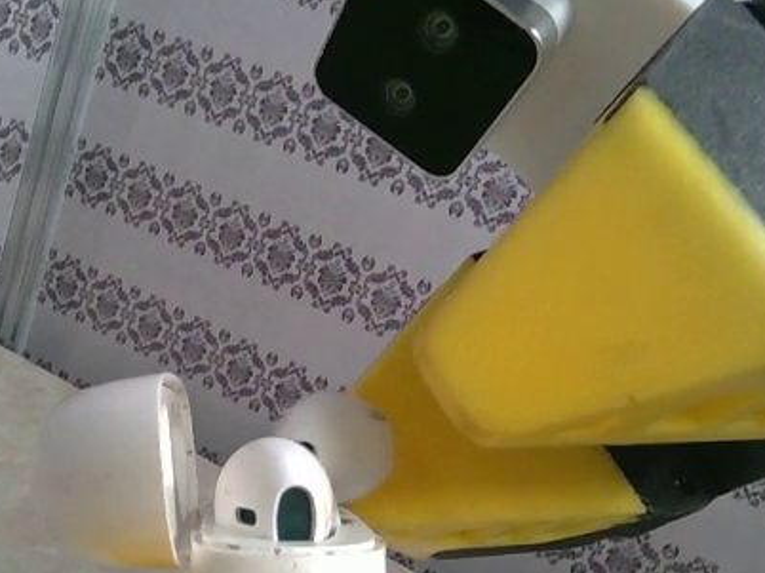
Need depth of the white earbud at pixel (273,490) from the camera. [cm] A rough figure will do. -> 7 cm
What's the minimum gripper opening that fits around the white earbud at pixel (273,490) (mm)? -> 12 mm
